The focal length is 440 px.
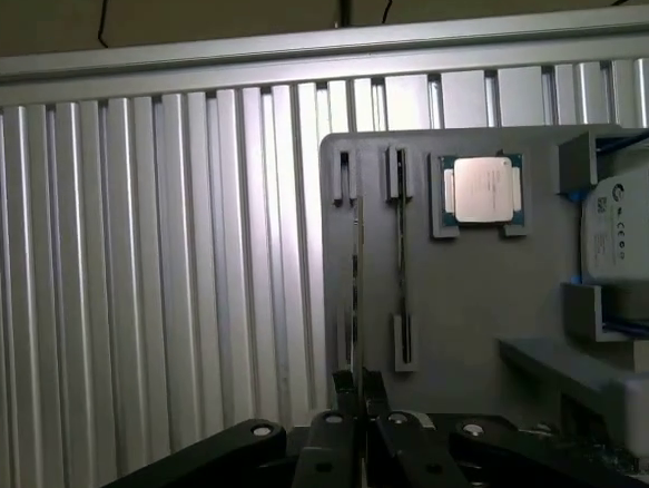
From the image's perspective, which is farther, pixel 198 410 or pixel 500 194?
pixel 198 410

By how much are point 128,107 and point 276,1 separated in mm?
1013

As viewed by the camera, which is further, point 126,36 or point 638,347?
point 126,36

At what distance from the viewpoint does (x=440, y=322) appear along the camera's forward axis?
294 millimetres

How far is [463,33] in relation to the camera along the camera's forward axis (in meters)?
0.311

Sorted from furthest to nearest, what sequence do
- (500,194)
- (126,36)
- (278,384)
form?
(126,36) > (278,384) > (500,194)

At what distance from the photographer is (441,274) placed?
29.5 centimetres

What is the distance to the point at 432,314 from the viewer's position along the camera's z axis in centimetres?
29.4

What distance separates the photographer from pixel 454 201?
0.285 meters

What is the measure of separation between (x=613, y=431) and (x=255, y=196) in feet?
0.796

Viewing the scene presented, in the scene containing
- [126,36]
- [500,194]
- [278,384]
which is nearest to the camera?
[500,194]

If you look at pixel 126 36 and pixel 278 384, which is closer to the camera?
pixel 278 384

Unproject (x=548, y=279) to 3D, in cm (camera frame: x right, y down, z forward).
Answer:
(15.0, 2.4, 29.3)

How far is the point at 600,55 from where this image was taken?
30.8 centimetres

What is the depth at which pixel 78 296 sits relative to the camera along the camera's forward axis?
1.029 feet

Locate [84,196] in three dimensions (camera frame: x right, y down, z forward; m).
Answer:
(-0.176, -0.035, 0.318)

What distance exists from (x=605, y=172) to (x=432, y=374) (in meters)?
0.165

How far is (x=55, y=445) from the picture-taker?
0.309 m

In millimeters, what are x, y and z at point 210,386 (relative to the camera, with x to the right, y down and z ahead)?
(-81, 101, 307)

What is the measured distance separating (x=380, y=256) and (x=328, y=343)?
70mm

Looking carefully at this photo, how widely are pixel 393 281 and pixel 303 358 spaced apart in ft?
0.273

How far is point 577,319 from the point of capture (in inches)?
10.86

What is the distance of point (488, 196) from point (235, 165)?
0.174 m
